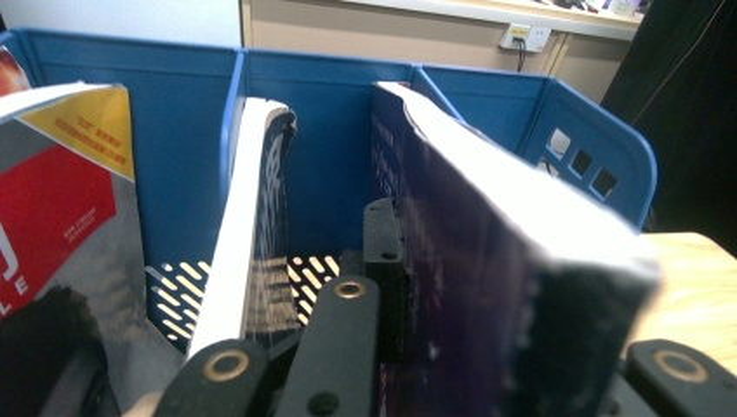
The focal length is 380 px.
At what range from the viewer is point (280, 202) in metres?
0.18

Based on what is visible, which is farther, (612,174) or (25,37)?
(612,174)

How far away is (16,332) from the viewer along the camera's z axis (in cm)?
13.2

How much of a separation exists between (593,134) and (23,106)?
23.4 centimetres

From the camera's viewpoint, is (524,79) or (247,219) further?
(524,79)

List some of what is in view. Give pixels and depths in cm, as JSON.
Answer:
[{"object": "rack", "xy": [176, 131], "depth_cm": 18.0}]

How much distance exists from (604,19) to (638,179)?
1.65 meters

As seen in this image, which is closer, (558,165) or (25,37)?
(25,37)

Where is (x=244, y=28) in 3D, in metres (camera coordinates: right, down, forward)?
(-0.414, -0.594, 1.239)

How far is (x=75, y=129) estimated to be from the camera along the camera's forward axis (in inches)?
5.86

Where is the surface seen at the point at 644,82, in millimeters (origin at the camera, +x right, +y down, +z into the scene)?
(944, -434, 1285)

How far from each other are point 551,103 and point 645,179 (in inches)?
2.79

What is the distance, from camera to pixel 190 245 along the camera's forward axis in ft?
0.75

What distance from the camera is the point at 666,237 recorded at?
1.948ft

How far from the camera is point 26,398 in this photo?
138mm

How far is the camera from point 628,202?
0.17m

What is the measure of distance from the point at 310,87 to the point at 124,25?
1306 millimetres

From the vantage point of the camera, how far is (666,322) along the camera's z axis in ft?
1.48
